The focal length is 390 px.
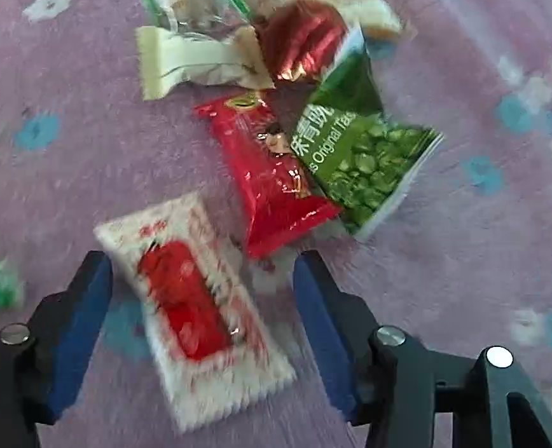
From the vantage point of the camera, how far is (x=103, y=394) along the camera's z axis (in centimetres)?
10.5

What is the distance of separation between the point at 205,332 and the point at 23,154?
0.096 metres

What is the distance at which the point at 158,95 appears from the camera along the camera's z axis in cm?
13.8

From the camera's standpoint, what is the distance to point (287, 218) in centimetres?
12.7

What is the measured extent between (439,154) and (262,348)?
11.3 cm

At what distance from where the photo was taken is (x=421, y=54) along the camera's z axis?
0.189 meters

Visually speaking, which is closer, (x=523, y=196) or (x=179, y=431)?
(x=179, y=431)

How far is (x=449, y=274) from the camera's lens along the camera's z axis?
0.144 meters

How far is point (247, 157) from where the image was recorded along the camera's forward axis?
5.12 inches

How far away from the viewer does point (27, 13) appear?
0.495 feet

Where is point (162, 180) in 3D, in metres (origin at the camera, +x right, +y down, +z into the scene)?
(-0.040, -0.015, 0.135)

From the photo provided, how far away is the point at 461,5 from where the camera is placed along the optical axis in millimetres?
220

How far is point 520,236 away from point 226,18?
0.171 m

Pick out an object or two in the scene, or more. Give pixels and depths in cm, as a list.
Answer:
- white-and-red packet (195, 312): 12.1 cm
- red packet (268, 181): 12.8 cm

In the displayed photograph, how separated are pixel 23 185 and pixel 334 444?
14.3 cm

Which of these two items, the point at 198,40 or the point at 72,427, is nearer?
the point at 72,427

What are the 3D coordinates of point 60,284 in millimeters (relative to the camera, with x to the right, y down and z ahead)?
(-69, 22, 114)

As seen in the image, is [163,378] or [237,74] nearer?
[163,378]
